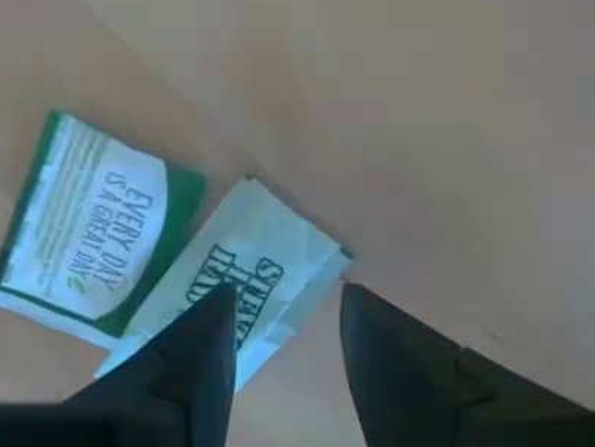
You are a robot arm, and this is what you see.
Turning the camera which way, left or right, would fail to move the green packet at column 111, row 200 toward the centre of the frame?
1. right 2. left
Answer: 1
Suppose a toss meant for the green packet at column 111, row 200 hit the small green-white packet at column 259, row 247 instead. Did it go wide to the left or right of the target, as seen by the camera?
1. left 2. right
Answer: 2
